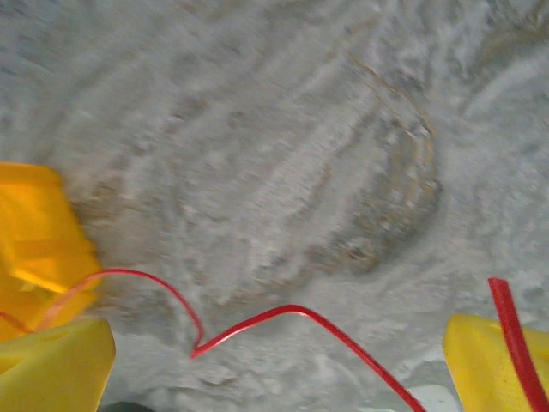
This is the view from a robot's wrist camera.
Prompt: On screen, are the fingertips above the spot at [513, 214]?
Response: no

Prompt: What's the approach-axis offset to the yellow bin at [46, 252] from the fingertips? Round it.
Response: approx. 18 cm

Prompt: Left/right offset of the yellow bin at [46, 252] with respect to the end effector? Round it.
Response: left: 21 cm

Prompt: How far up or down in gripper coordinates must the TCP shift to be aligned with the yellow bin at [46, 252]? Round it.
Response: down: 9 cm

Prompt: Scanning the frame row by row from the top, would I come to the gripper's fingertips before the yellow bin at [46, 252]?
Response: no

